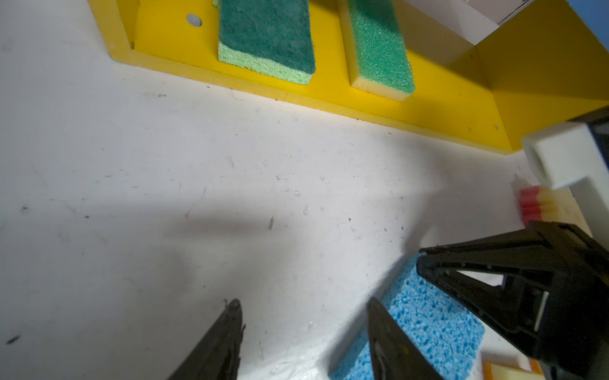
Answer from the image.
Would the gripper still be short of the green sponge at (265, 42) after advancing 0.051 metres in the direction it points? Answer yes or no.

yes

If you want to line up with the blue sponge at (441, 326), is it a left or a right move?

Hmm, right.

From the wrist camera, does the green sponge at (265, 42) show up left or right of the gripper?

Left, as far as I can tell.

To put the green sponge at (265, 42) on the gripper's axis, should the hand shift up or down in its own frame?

It's up.

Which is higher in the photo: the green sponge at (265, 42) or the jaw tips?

In the photo, the green sponge at (265, 42) appears higher than the jaw tips.

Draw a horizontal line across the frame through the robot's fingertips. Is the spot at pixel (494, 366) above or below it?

The spot at pixel (494, 366) appears below the robot's fingertips in the frame.

